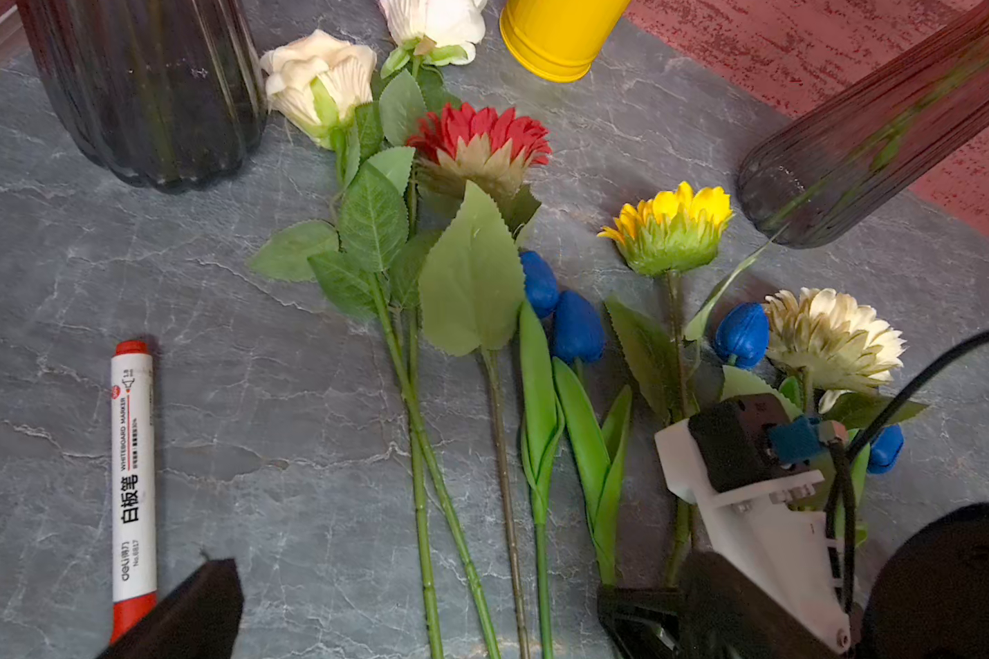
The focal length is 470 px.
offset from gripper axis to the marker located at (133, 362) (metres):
left 0.16, down 0.03
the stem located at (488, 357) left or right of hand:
right
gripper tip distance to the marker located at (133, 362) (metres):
0.20
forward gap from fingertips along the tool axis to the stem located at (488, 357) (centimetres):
19
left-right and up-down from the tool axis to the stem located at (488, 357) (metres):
right 0.02, down 0.07
